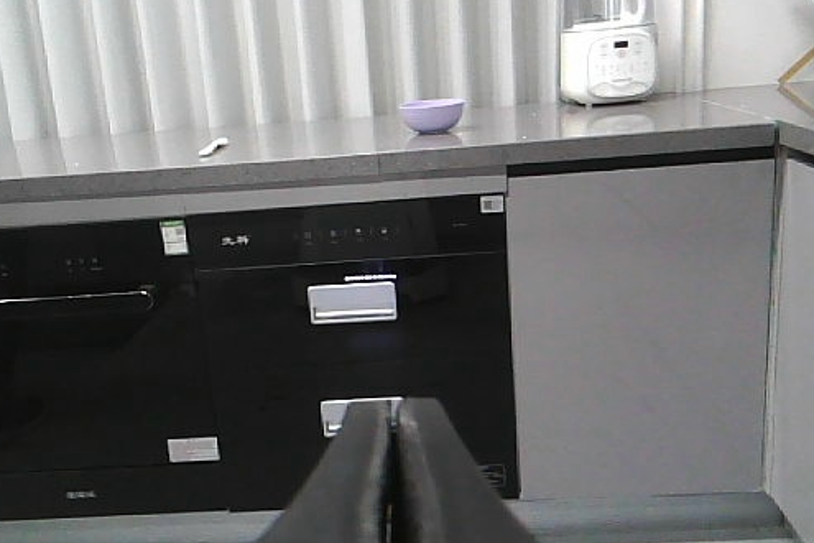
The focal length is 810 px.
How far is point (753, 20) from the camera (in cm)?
189.4
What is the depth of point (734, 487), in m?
1.60
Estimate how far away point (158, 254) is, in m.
1.50
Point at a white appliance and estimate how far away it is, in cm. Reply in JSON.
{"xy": [605, 10], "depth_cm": 182.5}
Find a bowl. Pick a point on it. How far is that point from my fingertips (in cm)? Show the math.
Where the fingertips would meet: pixel (397, 457), depth ~ 12.0 cm
Bowl: pixel (434, 116), depth ~ 155.7 cm
Forward = object depth - fingertip depth = 155.7 - 12.0 = 143.7 cm
Right of the fingertips ~ 7.4 cm
Down from the fingertips ~ -29.5 cm
Straight-line distance = sqrt(forward**2 + right**2 + down**2) = sqrt(143.7**2 + 7.4**2 + (-29.5)**2) = 146.9 cm
